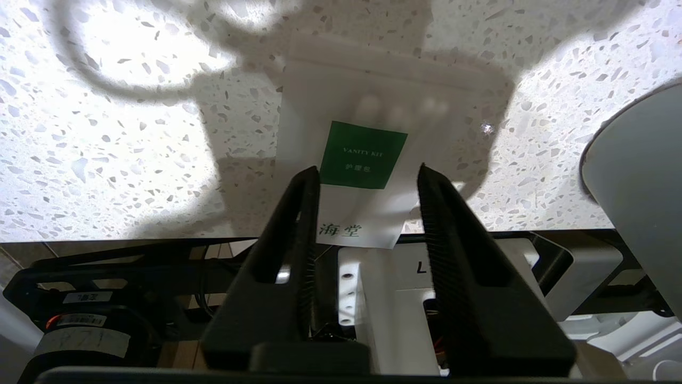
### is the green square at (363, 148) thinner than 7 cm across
Yes

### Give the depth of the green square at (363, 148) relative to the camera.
Around 0.142 m.

